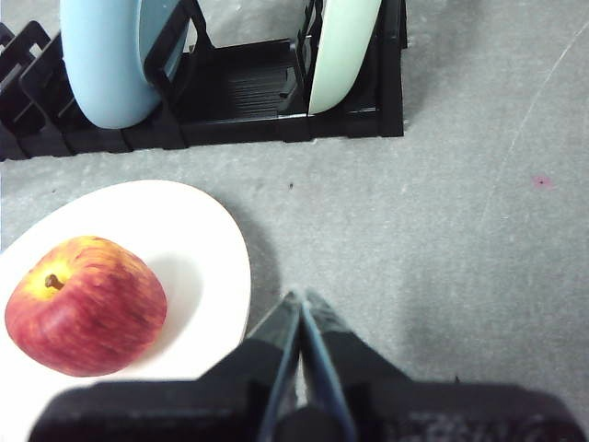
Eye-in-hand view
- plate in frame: YES
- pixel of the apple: [85, 306]
